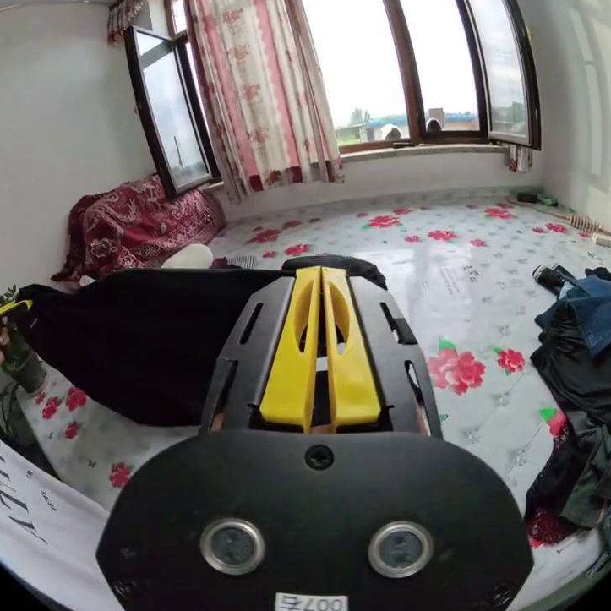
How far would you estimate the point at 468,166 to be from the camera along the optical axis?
1182 millimetres

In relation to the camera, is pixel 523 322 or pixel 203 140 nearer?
pixel 523 322

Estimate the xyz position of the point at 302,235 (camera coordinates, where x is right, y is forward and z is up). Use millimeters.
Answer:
(-20, 1298, 391)

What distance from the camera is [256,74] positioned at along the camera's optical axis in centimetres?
101.7

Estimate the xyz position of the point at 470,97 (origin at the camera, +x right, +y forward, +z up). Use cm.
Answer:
(120.6, 103.3, 146.1)

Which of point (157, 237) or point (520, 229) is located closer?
point (520, 229)

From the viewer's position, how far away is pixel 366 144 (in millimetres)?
1358

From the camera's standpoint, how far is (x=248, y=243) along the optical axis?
4.527 feet

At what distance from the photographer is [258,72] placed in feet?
3.29

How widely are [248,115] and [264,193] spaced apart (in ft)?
1.82

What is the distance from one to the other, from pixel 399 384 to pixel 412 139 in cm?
184.8

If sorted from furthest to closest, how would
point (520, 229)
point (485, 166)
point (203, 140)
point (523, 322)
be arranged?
point (203, 140) → point (485, 166) → point (520, 229) → point (523, 322)

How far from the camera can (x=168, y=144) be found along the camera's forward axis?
123.6 centimetres

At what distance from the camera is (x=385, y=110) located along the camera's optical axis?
49.40 inches

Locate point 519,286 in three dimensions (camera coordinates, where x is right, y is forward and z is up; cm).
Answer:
(71.5, 60.4, 4.2)

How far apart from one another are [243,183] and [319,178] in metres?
0.54

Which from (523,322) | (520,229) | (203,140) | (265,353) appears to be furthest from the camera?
(203,140)

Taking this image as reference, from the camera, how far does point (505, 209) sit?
1065 mm

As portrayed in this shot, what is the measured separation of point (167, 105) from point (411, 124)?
176.9cm

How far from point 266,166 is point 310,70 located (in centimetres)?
69.9

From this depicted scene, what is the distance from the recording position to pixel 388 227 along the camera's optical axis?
3.757 ft

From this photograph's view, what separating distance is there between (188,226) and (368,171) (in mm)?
1274

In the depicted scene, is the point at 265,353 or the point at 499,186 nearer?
the point at 265,353
